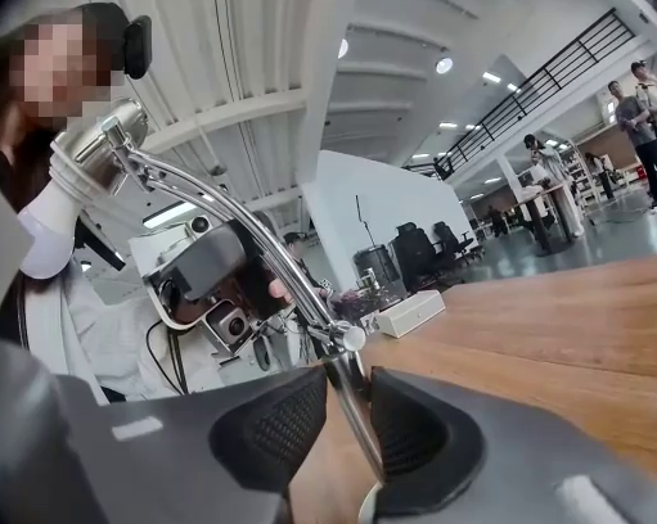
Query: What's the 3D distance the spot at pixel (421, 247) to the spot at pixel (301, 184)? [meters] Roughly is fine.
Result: 2.1 m.
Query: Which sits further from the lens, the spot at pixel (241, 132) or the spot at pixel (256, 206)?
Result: The spot at pixel (256, 206).
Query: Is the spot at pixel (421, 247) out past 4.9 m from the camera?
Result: Nope.
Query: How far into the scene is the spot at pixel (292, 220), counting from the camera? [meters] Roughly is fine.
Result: 4.8 m.
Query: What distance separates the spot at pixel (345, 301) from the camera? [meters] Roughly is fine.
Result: 1.5 m.
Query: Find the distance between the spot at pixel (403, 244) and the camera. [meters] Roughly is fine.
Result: 2.8 m.
